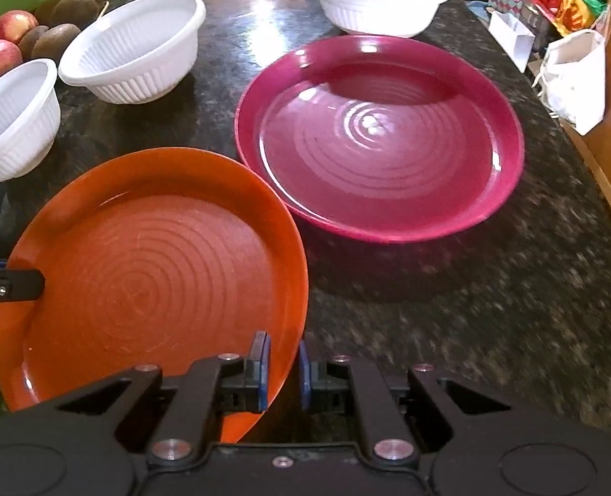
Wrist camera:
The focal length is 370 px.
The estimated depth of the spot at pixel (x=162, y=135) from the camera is 0.27 meters.
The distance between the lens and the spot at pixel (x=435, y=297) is 0.20 meters.
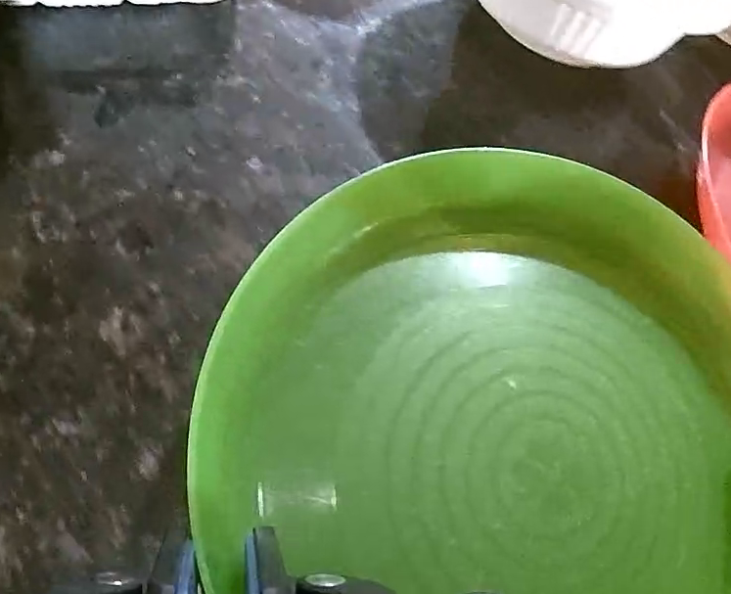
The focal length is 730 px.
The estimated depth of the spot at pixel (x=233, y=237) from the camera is 0.23 meters.
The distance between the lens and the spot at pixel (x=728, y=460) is 0.21 meters.
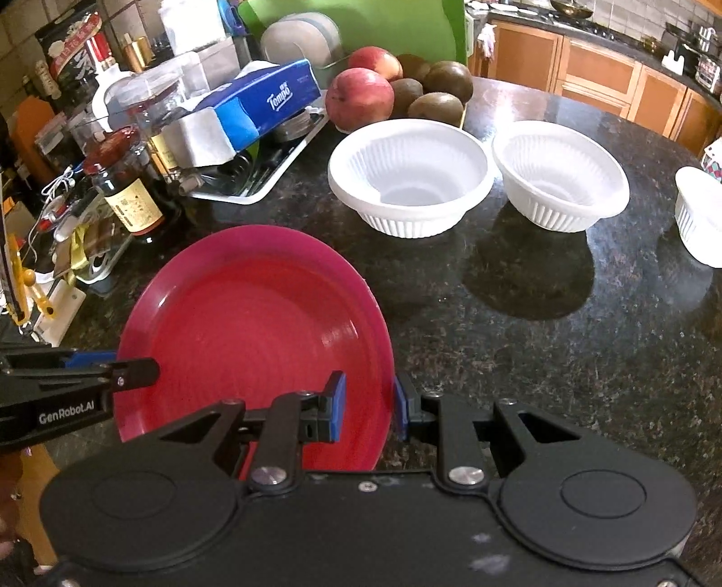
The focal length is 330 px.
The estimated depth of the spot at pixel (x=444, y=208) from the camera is 0.22 meters.
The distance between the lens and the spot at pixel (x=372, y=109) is 0.34 meters.
